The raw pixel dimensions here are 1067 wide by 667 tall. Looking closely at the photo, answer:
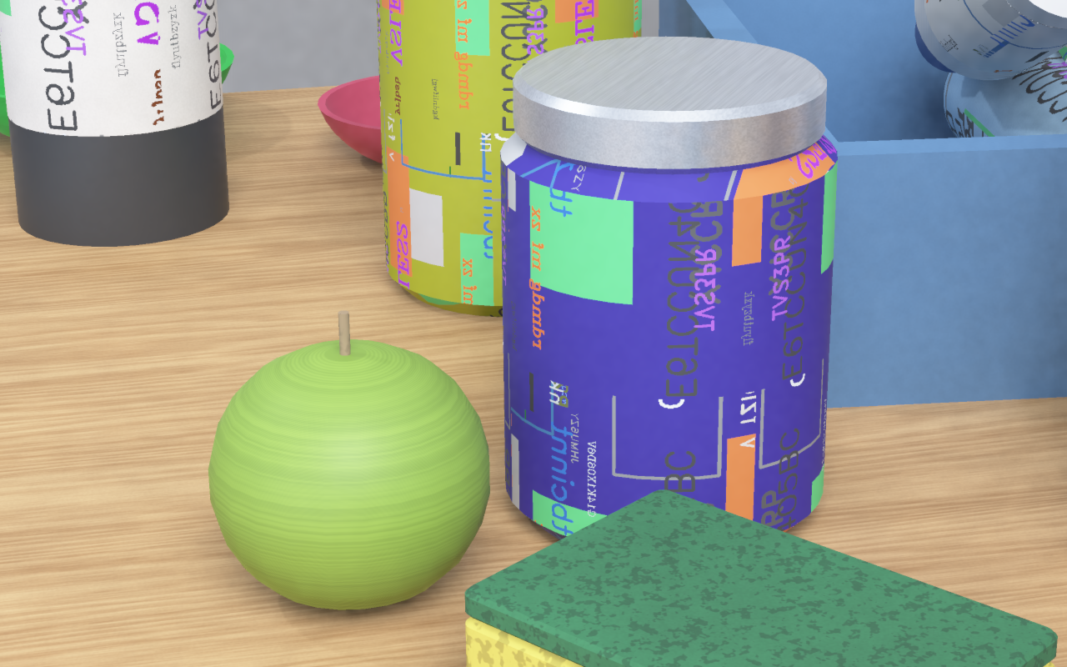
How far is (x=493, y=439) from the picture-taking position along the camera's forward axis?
1.976 feet

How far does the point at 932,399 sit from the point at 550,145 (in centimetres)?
17.3

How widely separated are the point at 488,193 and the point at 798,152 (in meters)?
0.179

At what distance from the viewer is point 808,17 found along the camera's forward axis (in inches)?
32.83

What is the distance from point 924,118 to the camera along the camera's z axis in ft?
2.799

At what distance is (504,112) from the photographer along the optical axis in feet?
2.167

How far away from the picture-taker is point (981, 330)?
0.617 meters

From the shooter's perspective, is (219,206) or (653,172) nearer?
(653,172)

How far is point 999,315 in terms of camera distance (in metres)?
0.616

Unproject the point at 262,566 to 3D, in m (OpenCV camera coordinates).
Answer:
(-0.061, 0.053, 0.491)

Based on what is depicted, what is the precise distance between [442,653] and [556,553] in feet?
0.142

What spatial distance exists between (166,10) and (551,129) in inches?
10.84

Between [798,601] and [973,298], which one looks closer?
[798,601]

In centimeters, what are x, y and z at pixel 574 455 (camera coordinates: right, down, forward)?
(1.0, 2.9, 52.4)

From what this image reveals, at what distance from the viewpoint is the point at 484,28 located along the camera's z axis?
65.2 cm

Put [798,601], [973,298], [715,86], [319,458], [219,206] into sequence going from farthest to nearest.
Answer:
[219,206] → [973,298] → [715,86] → [319,458] → [798,601]

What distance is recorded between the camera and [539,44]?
65.4 cm

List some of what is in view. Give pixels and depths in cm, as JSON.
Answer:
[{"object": "jar", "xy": [667, 279], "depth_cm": 49.9}]
